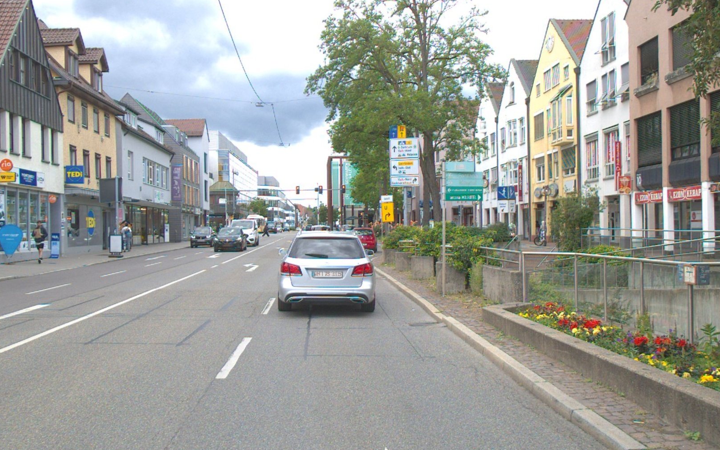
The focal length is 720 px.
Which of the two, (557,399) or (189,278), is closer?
(557,399)

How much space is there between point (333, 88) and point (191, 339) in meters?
31.7

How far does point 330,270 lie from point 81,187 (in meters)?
32.1

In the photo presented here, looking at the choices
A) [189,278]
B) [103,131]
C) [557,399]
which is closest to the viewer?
[557,399]

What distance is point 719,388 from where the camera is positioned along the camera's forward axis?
5.35 metres

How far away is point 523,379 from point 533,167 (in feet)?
182

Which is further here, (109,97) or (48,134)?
(109,97)

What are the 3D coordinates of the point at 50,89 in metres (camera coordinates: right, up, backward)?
(-15.52, 6.49, -35.82)

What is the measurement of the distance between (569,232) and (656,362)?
3186cm

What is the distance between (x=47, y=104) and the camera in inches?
1389

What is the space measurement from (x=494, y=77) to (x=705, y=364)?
37.0 metres

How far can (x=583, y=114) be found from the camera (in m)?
49.6

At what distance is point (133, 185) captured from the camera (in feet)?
171

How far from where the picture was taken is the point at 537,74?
59.3m

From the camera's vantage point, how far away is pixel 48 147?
117 ft

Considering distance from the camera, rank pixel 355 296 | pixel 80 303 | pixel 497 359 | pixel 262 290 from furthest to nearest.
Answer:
pixel 262 290, pixel 80 303, pixel 355 296, pixel 497 359

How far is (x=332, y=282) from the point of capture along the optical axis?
12416 mm

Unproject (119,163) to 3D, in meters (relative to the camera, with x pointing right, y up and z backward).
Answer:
(-16.58, 4.05, -49.37)

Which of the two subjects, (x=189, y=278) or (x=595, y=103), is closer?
(x=189, y=278)

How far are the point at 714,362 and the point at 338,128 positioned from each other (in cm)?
3357

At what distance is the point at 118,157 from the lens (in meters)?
49.4

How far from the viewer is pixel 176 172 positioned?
66.0 m

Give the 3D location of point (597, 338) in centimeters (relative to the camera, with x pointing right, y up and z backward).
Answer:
(281, -128, -862)
